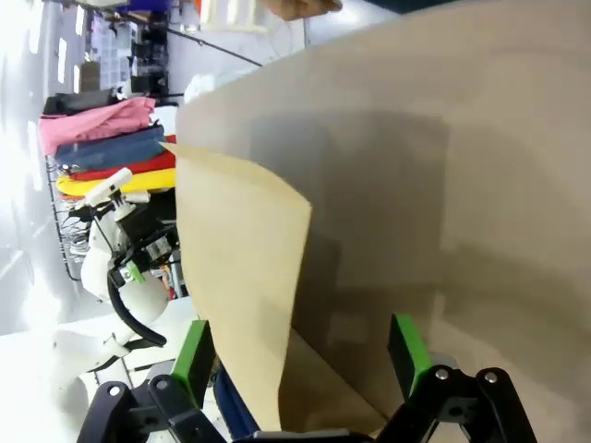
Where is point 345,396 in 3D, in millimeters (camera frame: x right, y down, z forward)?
(40, 133, 241)

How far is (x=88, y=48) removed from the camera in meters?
5.189

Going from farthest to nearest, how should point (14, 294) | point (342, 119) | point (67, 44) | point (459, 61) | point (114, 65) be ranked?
1. point (114, 65)
2. point (67, 44)
3. point (14, 294)
4. point (342, 119)
5. point (459, 61)

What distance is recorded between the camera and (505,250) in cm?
12.2

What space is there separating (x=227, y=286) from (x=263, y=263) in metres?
0.067

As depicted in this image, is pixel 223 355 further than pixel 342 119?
Yes

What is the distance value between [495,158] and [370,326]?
0.468 ft

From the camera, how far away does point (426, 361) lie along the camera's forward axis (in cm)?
10.2

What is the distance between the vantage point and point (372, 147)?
0.612ft

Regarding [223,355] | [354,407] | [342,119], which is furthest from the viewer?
[223,355]

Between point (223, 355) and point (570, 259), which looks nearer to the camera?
point (570, 259)

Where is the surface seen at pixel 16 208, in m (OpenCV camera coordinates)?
(-3.389, -0.254, 3.041)

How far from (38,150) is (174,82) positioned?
2.609 meters

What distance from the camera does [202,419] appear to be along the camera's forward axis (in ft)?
0.264

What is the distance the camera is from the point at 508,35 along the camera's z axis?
0.320 feet

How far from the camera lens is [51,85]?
4714 mm

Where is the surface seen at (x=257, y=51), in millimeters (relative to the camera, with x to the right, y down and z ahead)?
(-283, -1303, 2210)

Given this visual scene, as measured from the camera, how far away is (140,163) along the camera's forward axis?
61.51 inches

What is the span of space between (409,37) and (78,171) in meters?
1.779

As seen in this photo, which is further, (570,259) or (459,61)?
(459,61)

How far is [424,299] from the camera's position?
170mm

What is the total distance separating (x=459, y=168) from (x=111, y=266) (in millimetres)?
480

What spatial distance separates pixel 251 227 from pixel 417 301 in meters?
0.099
